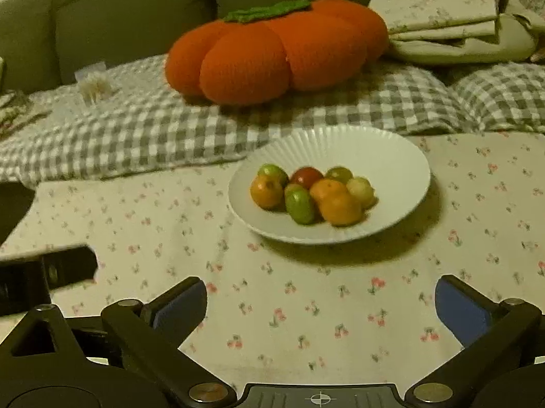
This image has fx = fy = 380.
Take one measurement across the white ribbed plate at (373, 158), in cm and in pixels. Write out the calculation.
True size: about 21.1 cm
Edge pixels: (227, 197), (431, 173)
Apparent size = sqrt((431 - 227)^2 + (197 - 173)^2) = 205 px
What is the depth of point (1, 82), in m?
0.935
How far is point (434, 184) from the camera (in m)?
0.427
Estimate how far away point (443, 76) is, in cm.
69.5
